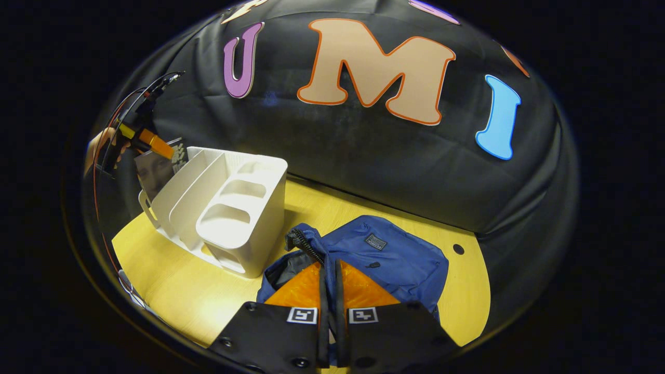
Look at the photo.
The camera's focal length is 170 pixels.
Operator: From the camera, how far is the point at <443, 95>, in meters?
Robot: 0.267 m.
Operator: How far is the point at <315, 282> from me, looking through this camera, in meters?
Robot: 0.101 m.
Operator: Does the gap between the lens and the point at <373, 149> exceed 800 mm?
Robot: Nope.
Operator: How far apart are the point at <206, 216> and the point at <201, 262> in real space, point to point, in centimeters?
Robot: 15.3 cm.
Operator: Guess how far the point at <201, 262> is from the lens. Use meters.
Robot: 0.248 m.
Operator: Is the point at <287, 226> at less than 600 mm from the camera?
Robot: Yep.
